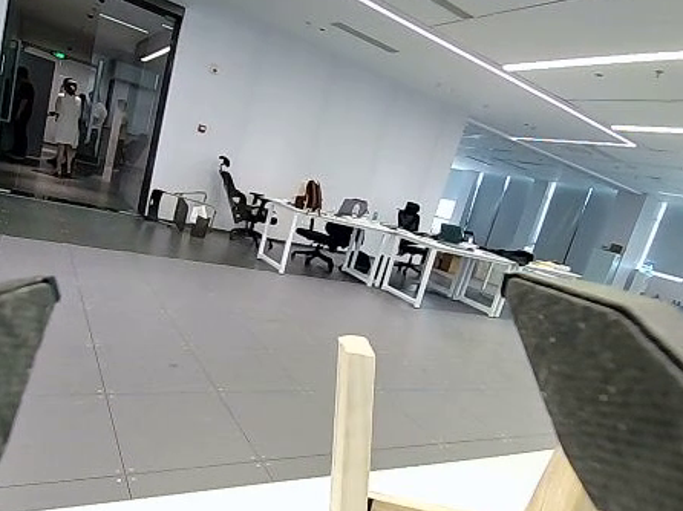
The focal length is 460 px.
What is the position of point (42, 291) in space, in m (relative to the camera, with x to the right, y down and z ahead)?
(-0.061, 0.007, 0.090)

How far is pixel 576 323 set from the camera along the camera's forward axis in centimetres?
7.9

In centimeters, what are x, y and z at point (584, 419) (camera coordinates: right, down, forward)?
(4.0, 2.7, 7.9)

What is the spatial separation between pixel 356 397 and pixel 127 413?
5.323 feet

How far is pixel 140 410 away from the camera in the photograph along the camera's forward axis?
159.2 centimetres

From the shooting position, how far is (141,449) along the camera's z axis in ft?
4.621

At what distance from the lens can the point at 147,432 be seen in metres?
1.493

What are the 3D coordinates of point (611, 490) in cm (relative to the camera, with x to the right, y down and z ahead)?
(4.3, 3.8, 7.5)

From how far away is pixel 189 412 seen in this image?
1.676m

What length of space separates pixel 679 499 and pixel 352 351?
5.58 inches

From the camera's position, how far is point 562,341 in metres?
0.083

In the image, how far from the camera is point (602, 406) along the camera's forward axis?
0.075 metres

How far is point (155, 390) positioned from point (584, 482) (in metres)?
1.901

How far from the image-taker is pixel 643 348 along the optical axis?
0.068 metres

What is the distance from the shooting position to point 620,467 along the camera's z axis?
7.3 centimetres
